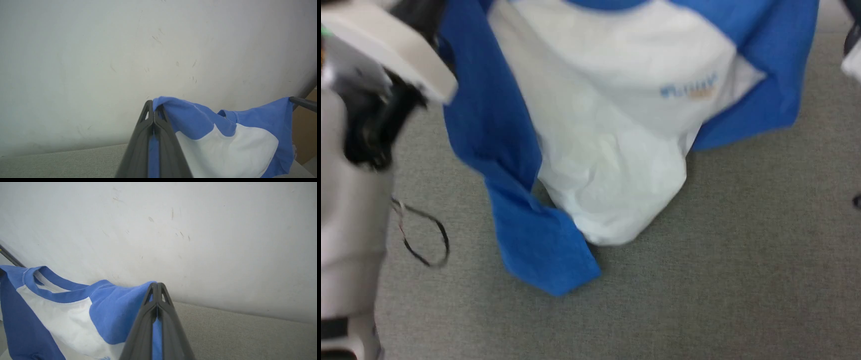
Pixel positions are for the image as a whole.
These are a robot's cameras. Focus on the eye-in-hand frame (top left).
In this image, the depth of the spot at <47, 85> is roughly 13 in.
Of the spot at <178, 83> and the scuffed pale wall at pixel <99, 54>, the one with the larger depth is the spot at <178, 83>.
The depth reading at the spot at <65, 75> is 13 in.
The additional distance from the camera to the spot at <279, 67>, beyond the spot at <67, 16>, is 11 in.
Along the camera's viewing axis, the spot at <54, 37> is 11 in out.
